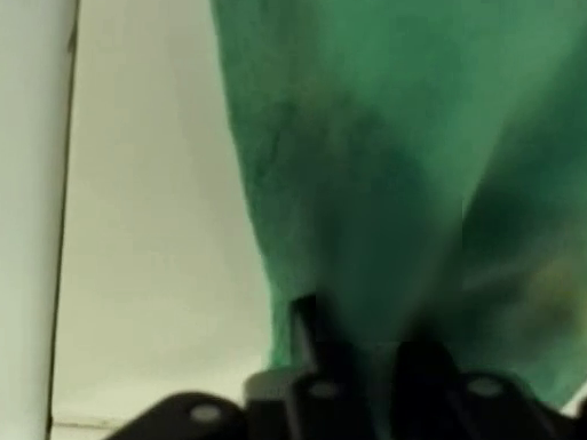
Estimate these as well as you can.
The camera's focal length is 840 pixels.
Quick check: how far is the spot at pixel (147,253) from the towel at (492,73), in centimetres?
Approx. 7.1 centimetres

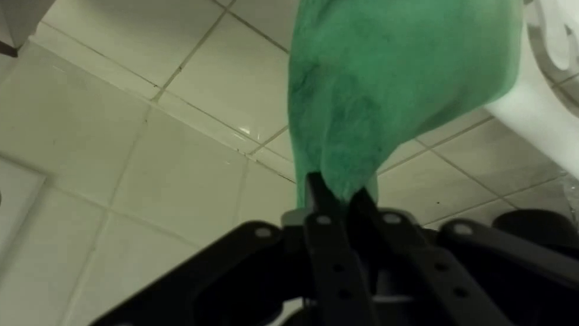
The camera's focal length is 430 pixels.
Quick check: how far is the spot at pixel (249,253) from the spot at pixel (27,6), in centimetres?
Approx. 15.4 centimetres

